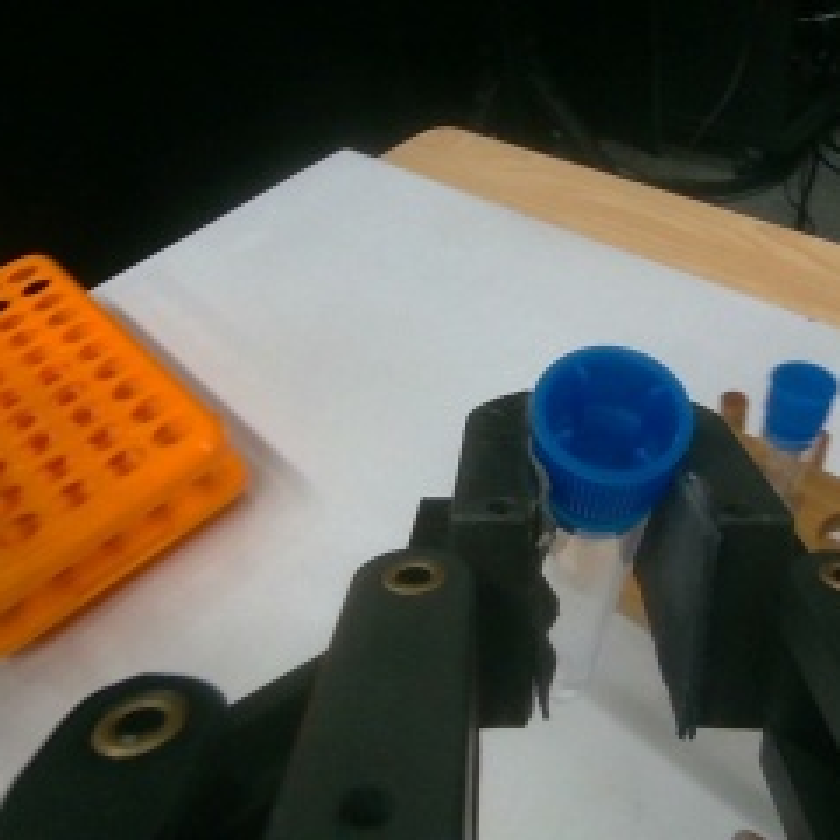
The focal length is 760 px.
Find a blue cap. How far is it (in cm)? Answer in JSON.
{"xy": [610, 404], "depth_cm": 9.3}
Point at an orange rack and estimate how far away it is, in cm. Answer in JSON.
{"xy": [57, 463], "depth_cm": 32.4}
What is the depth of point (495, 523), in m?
0.074
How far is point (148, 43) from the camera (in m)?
1.010
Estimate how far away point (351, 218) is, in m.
0.530
